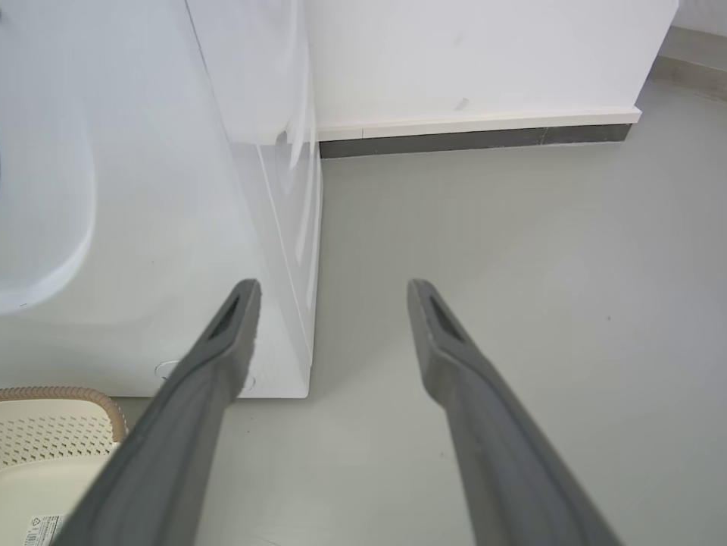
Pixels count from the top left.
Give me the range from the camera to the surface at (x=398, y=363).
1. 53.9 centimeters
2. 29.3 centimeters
1
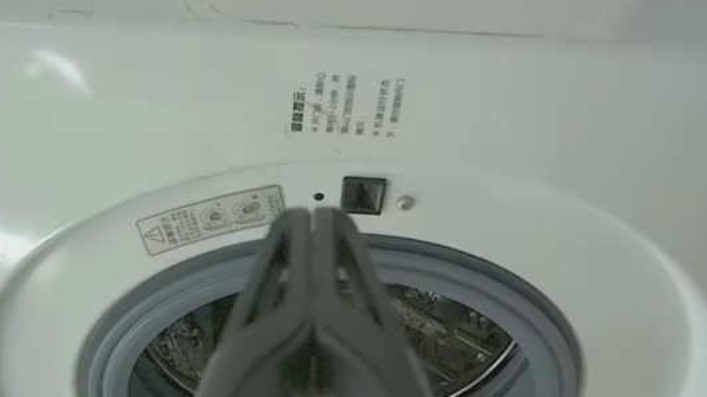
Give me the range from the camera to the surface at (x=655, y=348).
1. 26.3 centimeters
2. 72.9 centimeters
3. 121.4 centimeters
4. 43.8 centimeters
4
